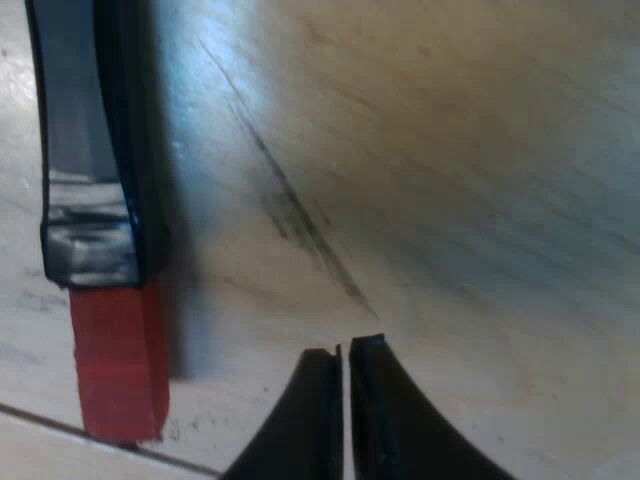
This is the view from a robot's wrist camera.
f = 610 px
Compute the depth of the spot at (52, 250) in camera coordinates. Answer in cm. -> 15.2 centimetres
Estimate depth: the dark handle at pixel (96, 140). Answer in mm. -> 145 millimetres
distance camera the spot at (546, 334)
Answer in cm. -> 19.5 centimetres
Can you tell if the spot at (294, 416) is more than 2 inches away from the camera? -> yes
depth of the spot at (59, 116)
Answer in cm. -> 14.3 centimetres
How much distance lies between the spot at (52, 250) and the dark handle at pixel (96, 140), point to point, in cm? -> 3.0 centimetres
